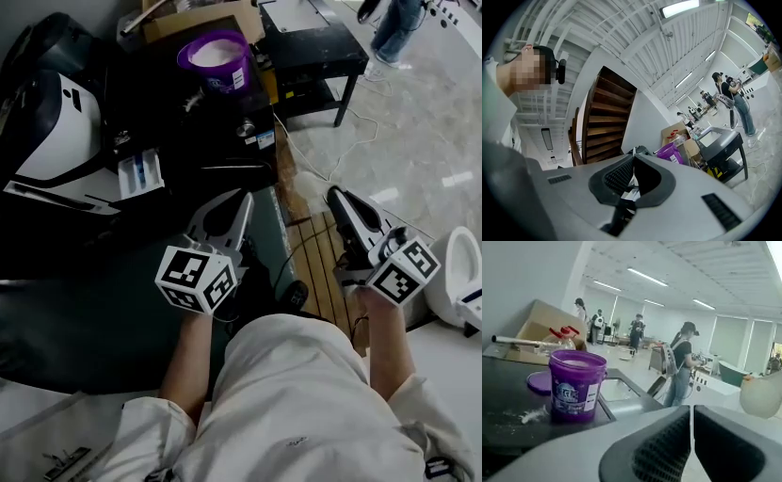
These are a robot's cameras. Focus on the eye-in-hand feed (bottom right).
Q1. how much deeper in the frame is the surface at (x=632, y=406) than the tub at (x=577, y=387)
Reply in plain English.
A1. The additional distance from the camera to the surface at (x=632, y=406), beyond the tub at (x=577, y=387), is 2.5 feet.

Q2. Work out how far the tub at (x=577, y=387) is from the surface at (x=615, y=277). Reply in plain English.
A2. distance from the tub at (x=577, y=387) to the surface at (x=615, y=277) is roughly 17.4 feet

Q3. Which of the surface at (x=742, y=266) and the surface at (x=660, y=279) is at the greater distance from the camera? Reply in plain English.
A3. For the surface at (x=742, y=266) versus the surface at (x=660, y=279), the deeper object is the surface at (x=660, y=279).

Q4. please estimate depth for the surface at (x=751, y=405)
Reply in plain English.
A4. From the lens, the surface at (x=751, y=405) is about 0.5 feet away.

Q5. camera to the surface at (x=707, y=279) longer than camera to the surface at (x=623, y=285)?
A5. no

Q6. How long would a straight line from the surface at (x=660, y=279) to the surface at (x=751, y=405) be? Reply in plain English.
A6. The estimated distance from the surface at (x=751, y=405) to the surface at (x=660, y=279) is 15.7 feet.

